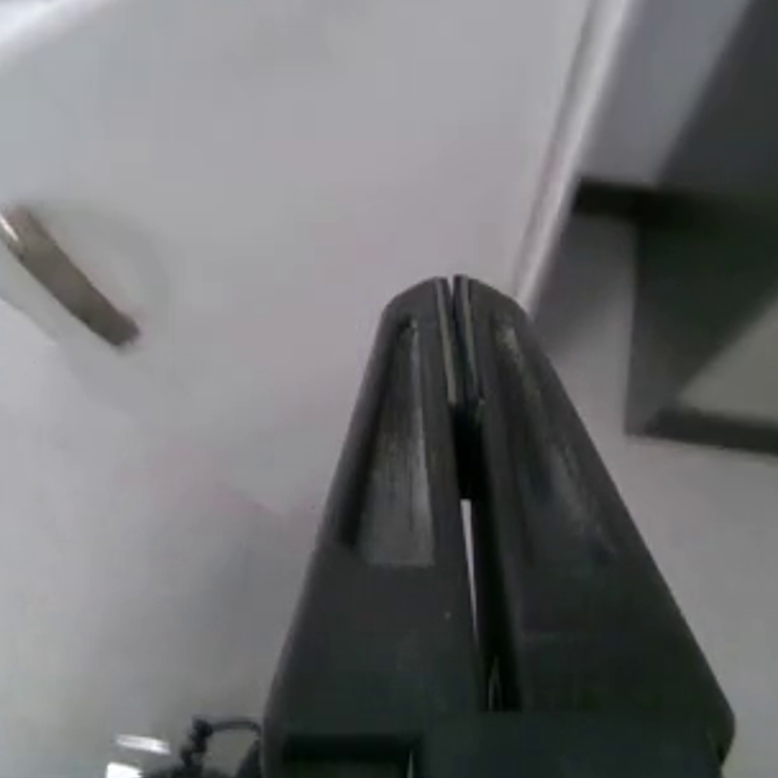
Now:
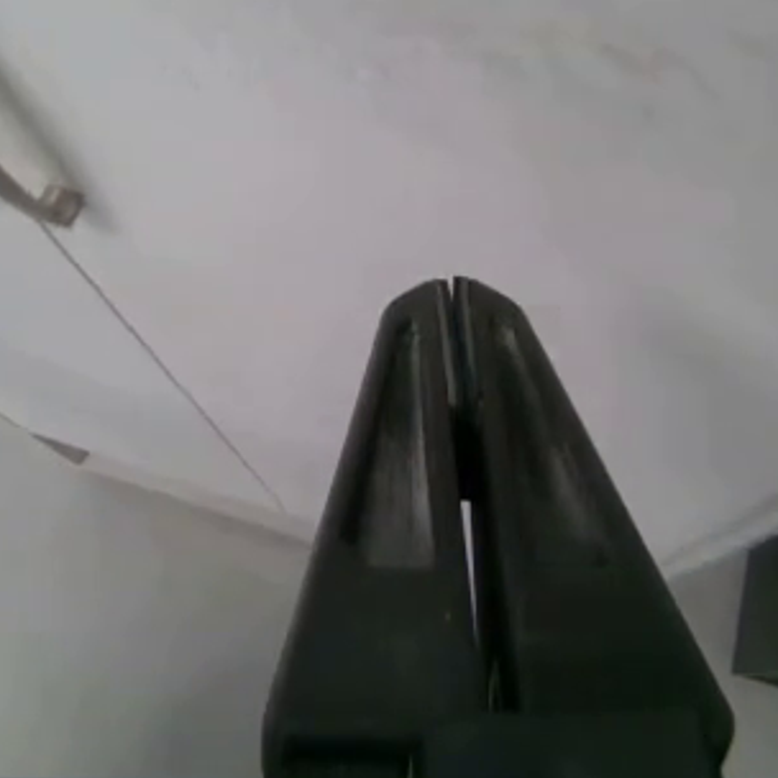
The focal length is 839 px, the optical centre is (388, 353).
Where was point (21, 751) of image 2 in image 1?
[42, 583]
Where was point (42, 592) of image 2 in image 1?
[44, 452]
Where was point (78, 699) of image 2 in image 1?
[86, 536]
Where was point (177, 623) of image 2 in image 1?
[164, 463]
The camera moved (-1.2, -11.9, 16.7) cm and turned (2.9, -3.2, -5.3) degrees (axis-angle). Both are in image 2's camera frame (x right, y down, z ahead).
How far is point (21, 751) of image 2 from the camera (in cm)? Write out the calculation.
Match in image 1: (42, 583)
Lens distortion: small
Without the rotation = (42, 583) rotated by (-2.9, 3.2, 5.3) degrees = (70, 593)
Disparity in y = 593 − 751 = -158 px
Pixels from centre = 593 − 353 = 240 px
Depth = (focal length × move down − pixels from centre × move ahead) / disparity = (839 × (-11.9) − 240 × 16.7) / (-158) = (-9984.1 − 4008) / (-158) = -13992.1 / (-158) = 88.6 cm
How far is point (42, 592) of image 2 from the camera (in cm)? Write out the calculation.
Match in image 1: (44, 452)
Lens distortion: small
Without the rotation = (44, 452) rotated by (-2.9, 3.2, 5.3) degrees = (86, 463)
Disparity in y = 463 − 592 = -129 px
Pixels from centre = 463 − 353 = 110 px
Depth = (focal length × move down − pixels from centre × move ahead) / disparity = (839 × (-11.9) − 110 × 16.7) / (-129) = (-9984.1 − 1837) / (-129) = -11821.1 / (-129) = 91.6 cm
